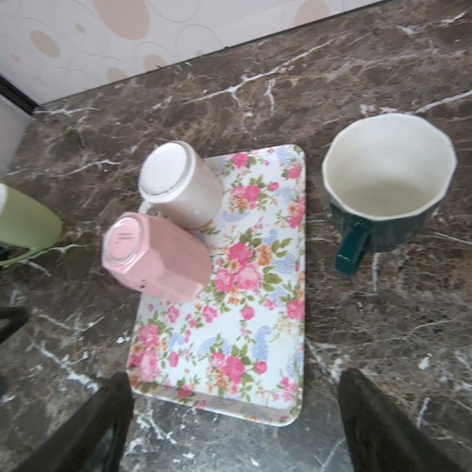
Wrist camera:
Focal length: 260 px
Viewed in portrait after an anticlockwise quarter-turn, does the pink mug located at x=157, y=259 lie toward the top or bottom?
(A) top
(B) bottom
(B) bottom
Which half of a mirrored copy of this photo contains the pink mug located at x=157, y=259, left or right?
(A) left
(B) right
(B) right
